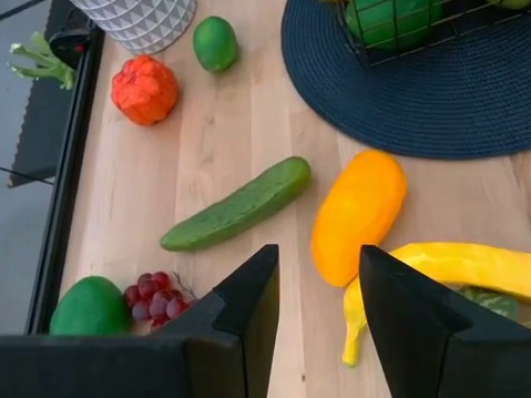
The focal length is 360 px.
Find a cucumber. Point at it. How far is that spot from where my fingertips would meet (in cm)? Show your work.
Where the fingertips would meet: pixel (323, 264), depth ≈ 11.0 cm
Cucumber: pixel (256, 202), depth ≈ 32.5 cm
Ahead = object depth - fingertip depth = 32.5 - 11.0 = 21.5 cm
Right of the fingertips ≈ -4.0 cm
Down from the fingertips ≈ -1.9 cm
Total distance = √(ahead² + right² + down²) = √(21.5² + (-4.0)² + (-1.9)²) = 22.0 cm
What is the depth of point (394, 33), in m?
0.315
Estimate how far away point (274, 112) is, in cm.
39.1
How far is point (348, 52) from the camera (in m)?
0.377
